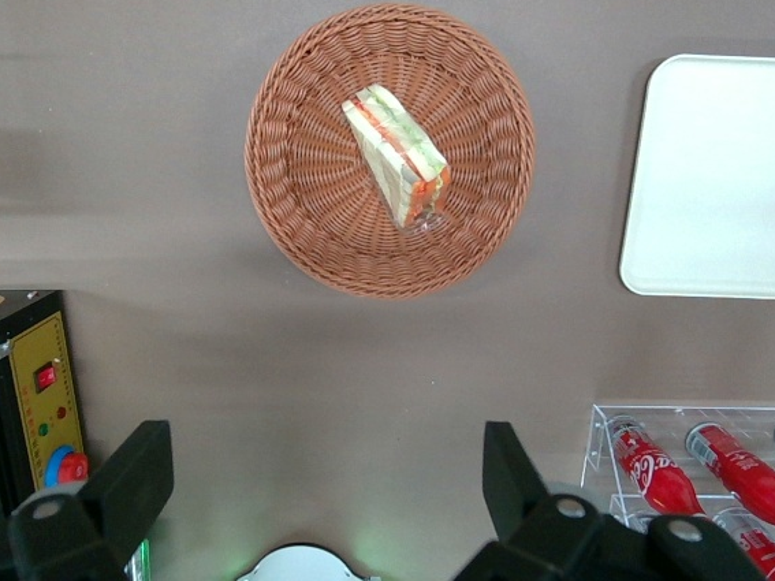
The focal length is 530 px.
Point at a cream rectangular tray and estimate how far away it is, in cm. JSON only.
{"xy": [723, 177], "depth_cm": 59.1}
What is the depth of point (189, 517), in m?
0.70
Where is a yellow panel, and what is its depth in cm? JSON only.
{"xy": [33, 383], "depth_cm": 56.5}
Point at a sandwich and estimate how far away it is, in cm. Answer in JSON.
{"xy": [395, 155], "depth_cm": 48.5}
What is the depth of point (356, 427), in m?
0.67
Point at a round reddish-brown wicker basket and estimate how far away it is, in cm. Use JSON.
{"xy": [287, 157], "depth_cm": 57.6}
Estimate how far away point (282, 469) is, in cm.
68.7
